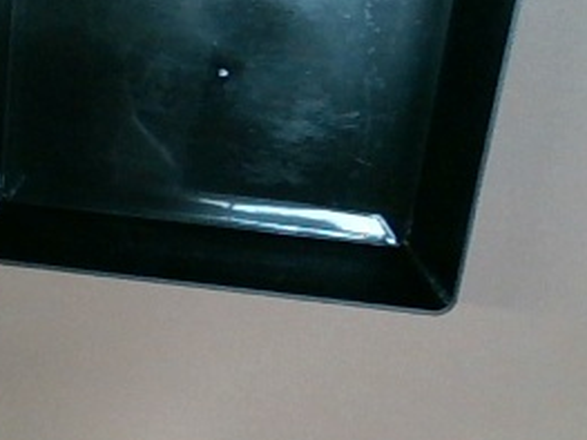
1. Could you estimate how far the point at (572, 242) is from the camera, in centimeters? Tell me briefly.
The point at (572, 242) appears at a camera distance of 66.8 centimeters.
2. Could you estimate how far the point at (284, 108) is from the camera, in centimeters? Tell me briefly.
The point at (284, 108) appears at a camera distance of 62.1 centimeters.
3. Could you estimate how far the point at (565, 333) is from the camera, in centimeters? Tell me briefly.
The point at (565, 333) appears at a camera distance of 68.9 centimeters.
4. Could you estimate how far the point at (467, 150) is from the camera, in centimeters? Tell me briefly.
The point at (467, 150) appears at a camera distance of 57.1 centimeters.
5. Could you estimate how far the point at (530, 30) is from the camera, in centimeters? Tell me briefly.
The point at (530, 30) appears at a camera distance of 61.9 centimeters.
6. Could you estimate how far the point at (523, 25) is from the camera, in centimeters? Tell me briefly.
The point at (523, 25) appears at a camera distance of 61.7 centimeters.
